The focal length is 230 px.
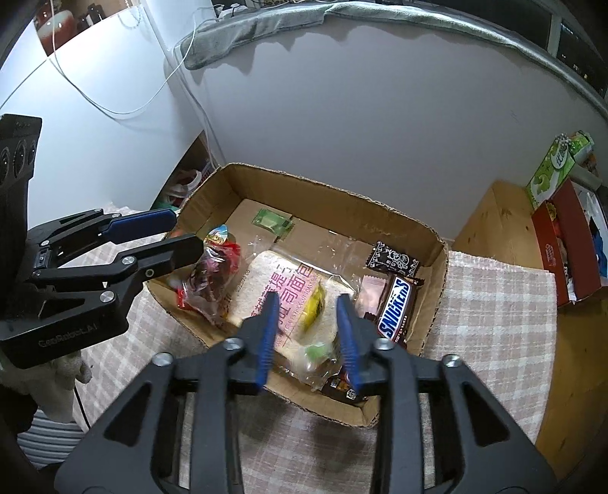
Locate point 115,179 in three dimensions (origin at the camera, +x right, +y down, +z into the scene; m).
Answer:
(-0.451, -0.144, 0.409)

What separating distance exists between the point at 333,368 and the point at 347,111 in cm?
56.9

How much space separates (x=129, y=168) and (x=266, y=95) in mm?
406

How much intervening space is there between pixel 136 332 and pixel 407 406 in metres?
0.33

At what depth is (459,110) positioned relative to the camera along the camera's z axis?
0.41 meters

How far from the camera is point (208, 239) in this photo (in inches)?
10.29

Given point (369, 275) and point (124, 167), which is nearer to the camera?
point (369, 275)

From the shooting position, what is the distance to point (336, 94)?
493 mm

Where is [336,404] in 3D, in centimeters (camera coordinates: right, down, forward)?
(2.6, 13.4, 15.6)

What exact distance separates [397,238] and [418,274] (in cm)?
4.5

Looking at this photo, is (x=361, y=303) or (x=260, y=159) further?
(x=260, y=159)

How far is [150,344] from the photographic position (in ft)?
0.75

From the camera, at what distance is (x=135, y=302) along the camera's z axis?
10.28 inches

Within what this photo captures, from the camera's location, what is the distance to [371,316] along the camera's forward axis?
19.3 centimetres

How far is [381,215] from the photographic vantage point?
0.20m

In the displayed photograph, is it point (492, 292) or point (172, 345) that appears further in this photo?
point (172, 345)

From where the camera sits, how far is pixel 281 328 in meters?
0.18
